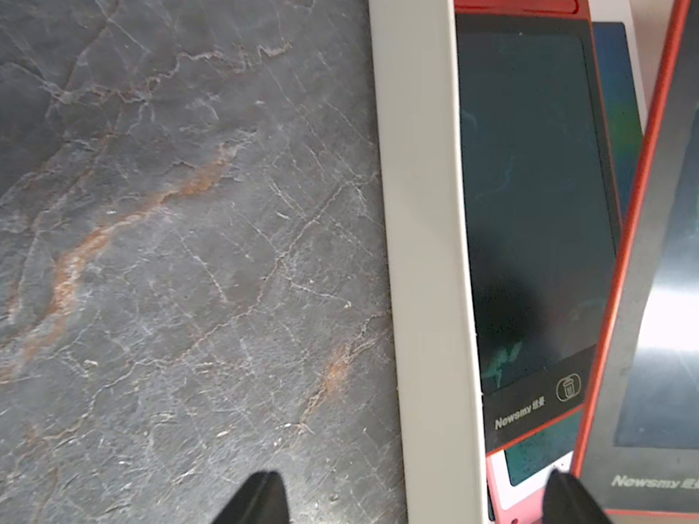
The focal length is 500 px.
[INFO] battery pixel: Battery not found.
[INFO] closest to lens, the surface at (455, 299) or the surface at (317, 290): The surface at (455, 299).
[INFO] range to the red tablet @ (526, 207): 10.7 inches.
